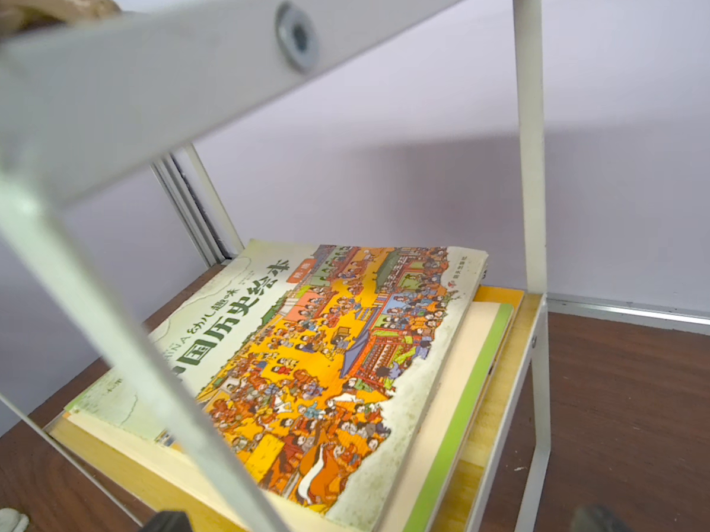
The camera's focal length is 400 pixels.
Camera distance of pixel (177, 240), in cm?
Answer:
About 80.8 cm.
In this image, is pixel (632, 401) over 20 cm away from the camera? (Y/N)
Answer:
Y
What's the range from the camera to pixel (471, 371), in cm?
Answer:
It's about 21.3 cm away.
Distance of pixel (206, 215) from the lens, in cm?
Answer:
I'd estimate 82.3 cm.
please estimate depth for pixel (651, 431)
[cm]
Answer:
Roughly 34.1 cm from the viewpoint.
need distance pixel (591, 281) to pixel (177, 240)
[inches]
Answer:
It comes to 28.4 in.
